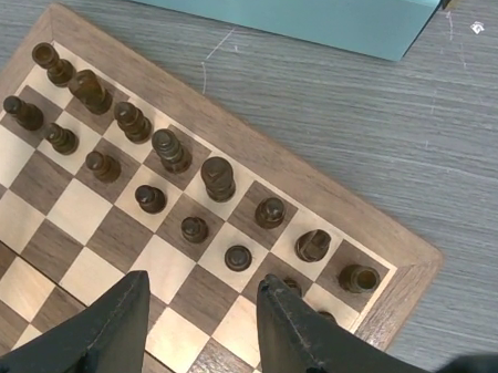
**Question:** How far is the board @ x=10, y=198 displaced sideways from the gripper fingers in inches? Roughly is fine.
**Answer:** 5 inches to the left

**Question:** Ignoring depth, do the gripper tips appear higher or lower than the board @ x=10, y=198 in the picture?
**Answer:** lower

